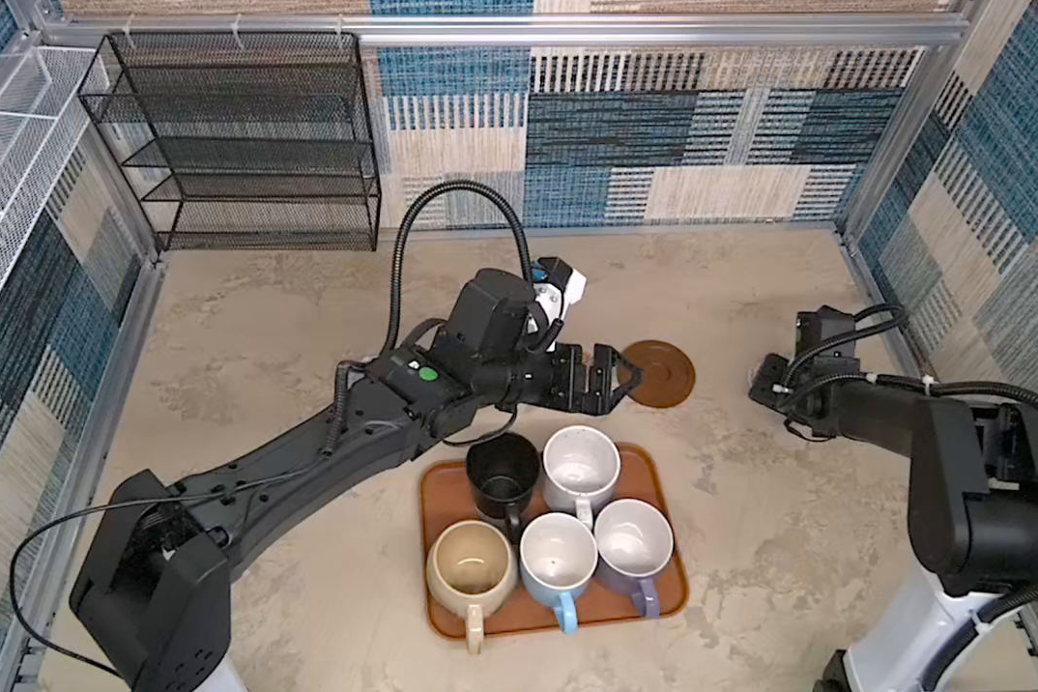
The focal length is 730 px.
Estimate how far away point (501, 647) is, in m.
0.83
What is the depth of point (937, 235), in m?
1.05
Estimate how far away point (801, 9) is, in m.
0.97
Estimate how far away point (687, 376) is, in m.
1.04
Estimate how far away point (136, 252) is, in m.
1.24
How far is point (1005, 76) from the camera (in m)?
0.91
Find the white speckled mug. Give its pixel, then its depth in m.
(582, 463), 0.928 m
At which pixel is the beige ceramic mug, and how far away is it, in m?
(473, 564), 0.866 m
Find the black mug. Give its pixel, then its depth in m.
(503, 467), 0.896 m
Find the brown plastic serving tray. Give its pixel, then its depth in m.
(518, 543), 0.789 m
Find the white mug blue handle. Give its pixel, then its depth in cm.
(559, 550), 83.3 cm
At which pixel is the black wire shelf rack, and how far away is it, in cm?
(227, 141), 111.5 cm
